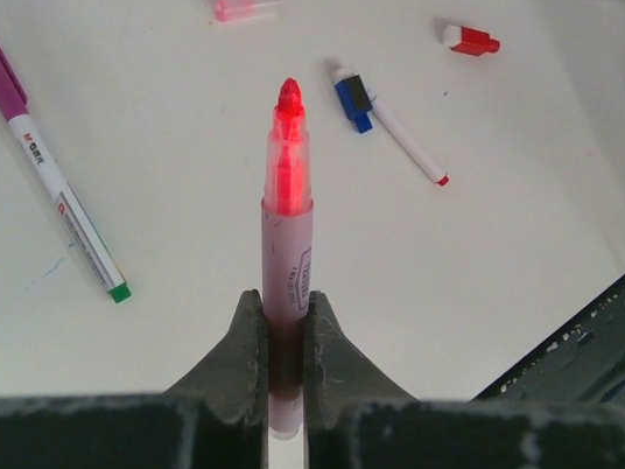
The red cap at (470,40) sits 13.4 in from the camera.
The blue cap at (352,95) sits 11.8 in from the camera.
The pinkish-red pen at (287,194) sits 3.8 in from the camera.
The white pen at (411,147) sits 12.6 in from the camera.
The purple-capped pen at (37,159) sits 9.1 in from the camera.
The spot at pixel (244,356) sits 3.7 in from the camera.
